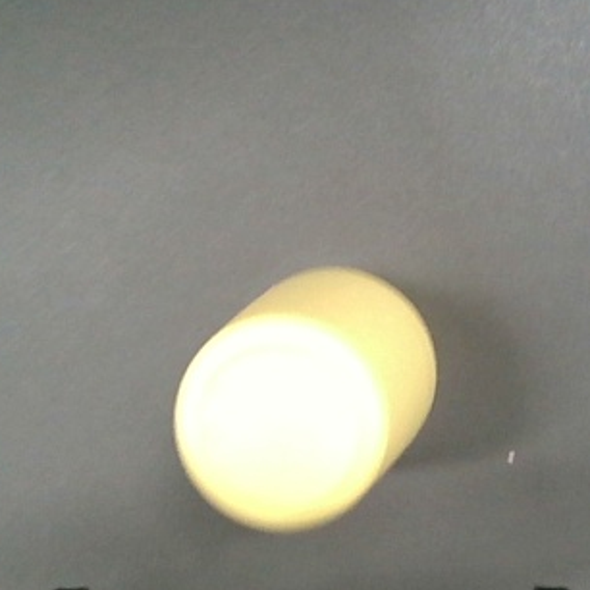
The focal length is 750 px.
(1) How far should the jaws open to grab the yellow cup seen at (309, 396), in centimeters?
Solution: roughly 5.5 centimeters
